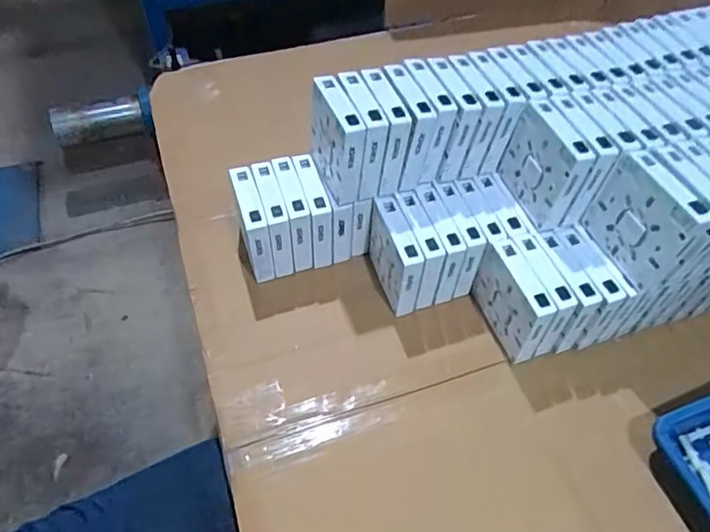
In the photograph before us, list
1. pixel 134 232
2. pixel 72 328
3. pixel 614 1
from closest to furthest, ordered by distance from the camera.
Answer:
1. pixel 614 1
2. pixel 72 328
3. pixel 134 232

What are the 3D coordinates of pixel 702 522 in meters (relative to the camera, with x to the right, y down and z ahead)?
(0.278, 0.205, 0.441)

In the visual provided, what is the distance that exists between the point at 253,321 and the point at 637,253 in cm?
35.7

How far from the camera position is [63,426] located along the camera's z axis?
48.54 inches

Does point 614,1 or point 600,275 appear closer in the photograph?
point 600,275

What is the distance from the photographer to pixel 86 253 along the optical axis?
1522mm

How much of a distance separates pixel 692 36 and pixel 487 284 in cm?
33.1

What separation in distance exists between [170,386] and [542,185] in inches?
41.02

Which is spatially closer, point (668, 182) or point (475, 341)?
point (668, 182)

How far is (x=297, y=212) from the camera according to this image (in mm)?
529

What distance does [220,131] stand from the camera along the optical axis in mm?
1147

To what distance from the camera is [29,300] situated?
1.429 meters

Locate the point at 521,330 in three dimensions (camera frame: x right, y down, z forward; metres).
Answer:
(0.150, 0.058, 0.496)

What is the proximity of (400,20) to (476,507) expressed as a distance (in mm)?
733

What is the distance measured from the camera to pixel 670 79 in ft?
1.711

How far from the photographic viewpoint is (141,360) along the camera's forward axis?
134.4 cm

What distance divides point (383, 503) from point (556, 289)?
0.768 feet

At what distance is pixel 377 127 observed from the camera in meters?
0.477

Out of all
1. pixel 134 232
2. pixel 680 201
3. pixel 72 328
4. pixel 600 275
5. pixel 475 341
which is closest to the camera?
pixel 680 201

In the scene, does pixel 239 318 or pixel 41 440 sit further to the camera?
pixel 41 440

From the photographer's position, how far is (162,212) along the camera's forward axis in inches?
63.54

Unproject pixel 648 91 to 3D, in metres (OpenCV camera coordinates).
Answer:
(0.274, -0.163, 0.514)

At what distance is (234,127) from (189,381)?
23.18 inches
